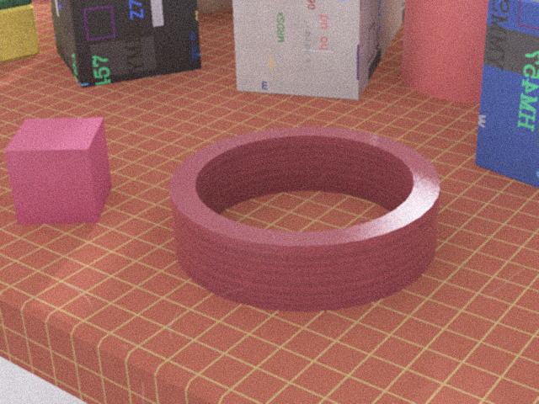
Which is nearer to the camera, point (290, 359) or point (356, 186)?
point (290, 359)

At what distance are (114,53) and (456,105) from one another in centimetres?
17.8

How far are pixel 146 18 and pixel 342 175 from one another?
173 mm

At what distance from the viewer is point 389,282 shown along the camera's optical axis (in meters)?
0.288

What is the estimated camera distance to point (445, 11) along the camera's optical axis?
0.424m

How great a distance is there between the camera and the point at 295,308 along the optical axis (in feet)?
0.930

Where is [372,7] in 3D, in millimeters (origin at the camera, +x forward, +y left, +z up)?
(456, -52, 98)

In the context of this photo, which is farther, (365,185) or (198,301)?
(365,185)

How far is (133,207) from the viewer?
0.351m

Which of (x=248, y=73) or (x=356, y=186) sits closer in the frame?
(x=356, y=186)

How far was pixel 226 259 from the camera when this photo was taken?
28.4 centimetres

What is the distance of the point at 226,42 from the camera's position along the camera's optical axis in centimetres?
53.7

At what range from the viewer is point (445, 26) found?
1.402 ft

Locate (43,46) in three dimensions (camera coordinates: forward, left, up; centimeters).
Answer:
(54.0, 13.6, 9.3)

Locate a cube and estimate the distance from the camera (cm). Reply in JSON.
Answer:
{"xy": [59, 171], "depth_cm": 33.0}

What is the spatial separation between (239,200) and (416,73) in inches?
5.77

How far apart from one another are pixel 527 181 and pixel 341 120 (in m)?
0.100

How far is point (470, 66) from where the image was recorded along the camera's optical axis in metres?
0.430
